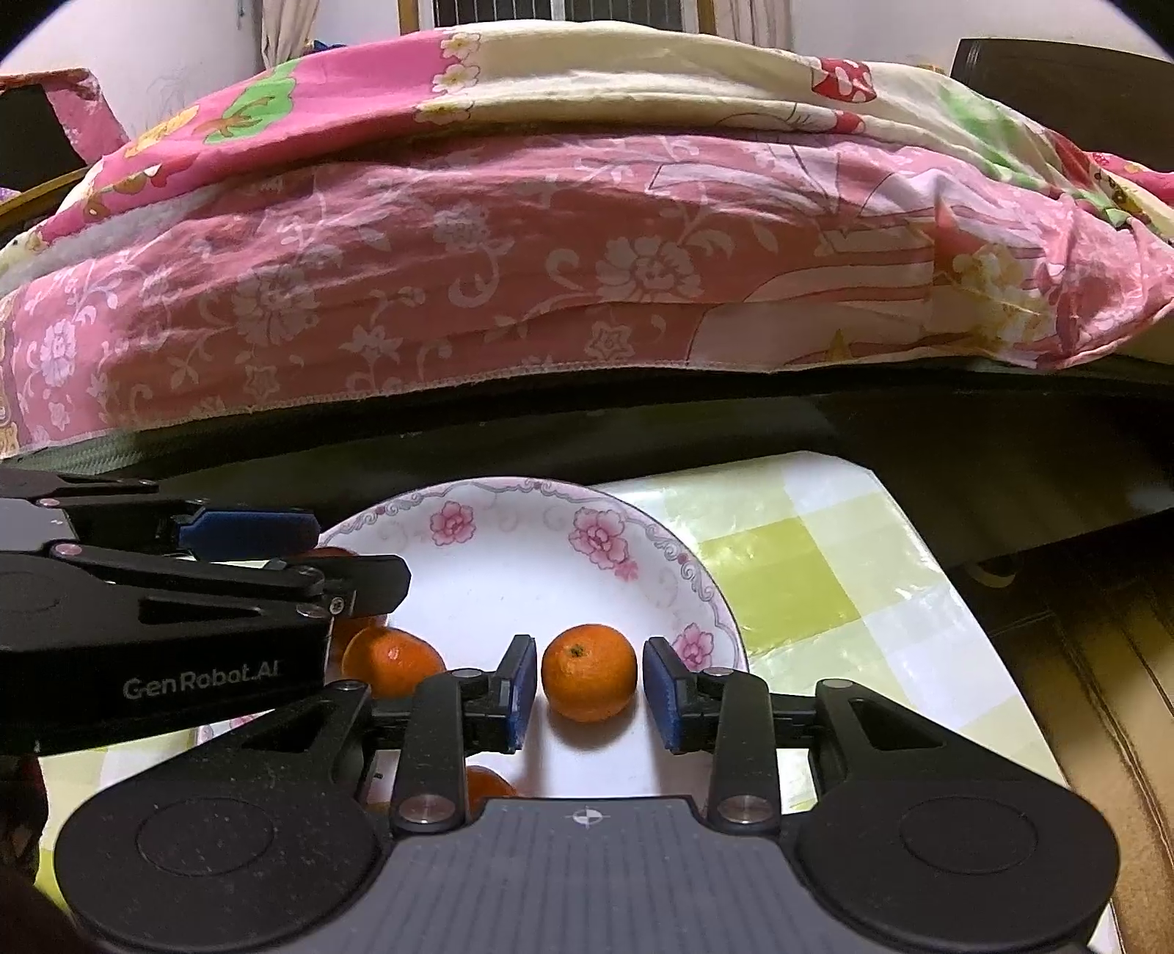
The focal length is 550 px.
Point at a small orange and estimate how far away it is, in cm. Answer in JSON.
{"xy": [588, 664], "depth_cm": 15.8}
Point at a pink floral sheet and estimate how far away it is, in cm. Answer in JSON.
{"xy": [805, 213], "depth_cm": 19.8}
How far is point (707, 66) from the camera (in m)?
0.211
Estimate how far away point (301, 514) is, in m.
0.177
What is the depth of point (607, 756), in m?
0.157
